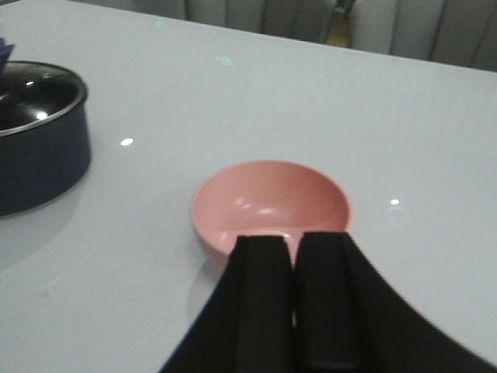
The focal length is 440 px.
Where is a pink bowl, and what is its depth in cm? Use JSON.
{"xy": [252, 198], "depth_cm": 41.0}
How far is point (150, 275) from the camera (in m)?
0.369
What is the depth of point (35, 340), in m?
0.313
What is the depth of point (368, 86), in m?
0.740
